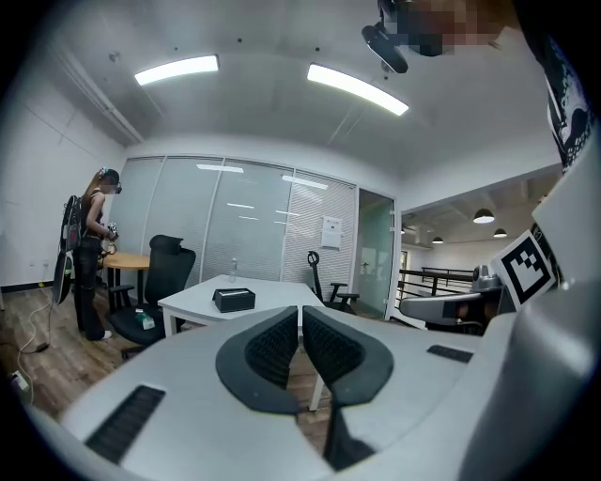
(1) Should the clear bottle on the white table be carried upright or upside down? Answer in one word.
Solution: Upright
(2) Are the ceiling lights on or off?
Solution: The ceiling lights are on.
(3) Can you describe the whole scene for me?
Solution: This is an indoor workspace with a wood-look floor, white tables, dark chairs and a wall of glass panels. A person wearing gear on their head and back stands at the left near a small wooden-topped table. Dark gripper jaws are in the foreground, and a railing can be seen through the opening on the right.
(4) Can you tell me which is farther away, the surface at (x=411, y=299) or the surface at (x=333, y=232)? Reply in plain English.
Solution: Measured from the camera, the farther of the surface at (x=411, y=299) and the surface at (x=333, y=232) is the surface at (x=333, y=232).
